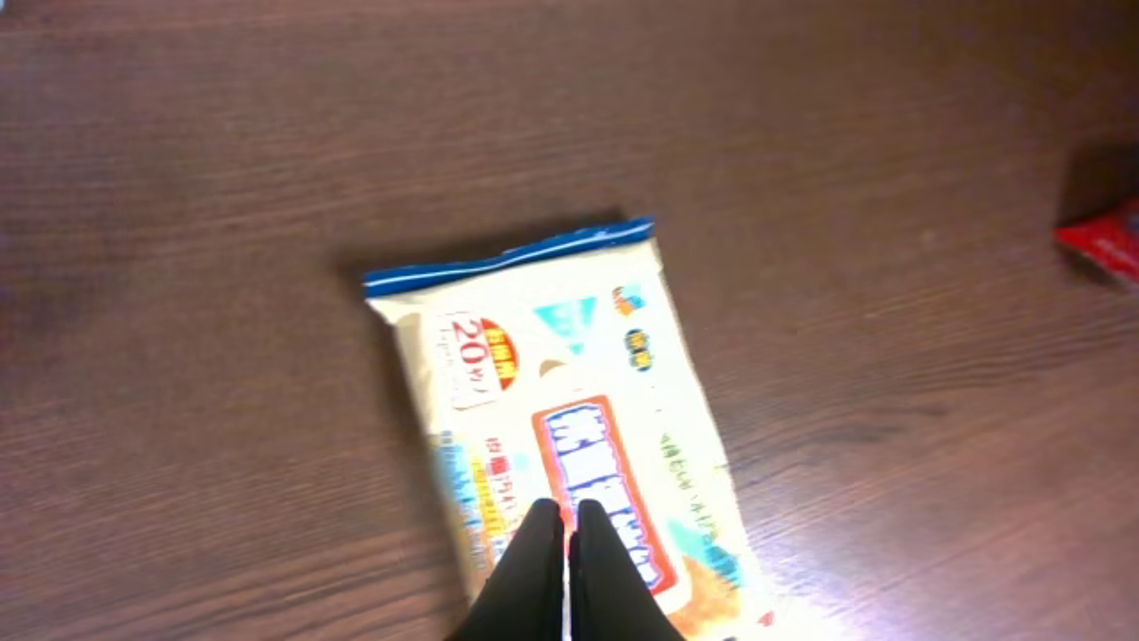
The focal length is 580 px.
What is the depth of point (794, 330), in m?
0.321
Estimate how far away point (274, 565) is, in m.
0.229
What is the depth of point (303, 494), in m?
0.238
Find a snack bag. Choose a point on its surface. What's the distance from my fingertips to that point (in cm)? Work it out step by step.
Where the fingertips would meet: pixel (563, 530), depth ≈ 9.5 cm
Snack bag: pixel (563, 408), depth ≈ 24.5 cm
Forward = object depth - fingertip depth = 24.5 - 9.5 = 15.0 cm
Right of the fingertips ≈ 0.0 cm
Down from the fingertips ≈ 0.3 cm
Straight-line distance = √(forward² + right² + down²) = √(15.0² + 0.0² + 0.3²) = 15.0 cm
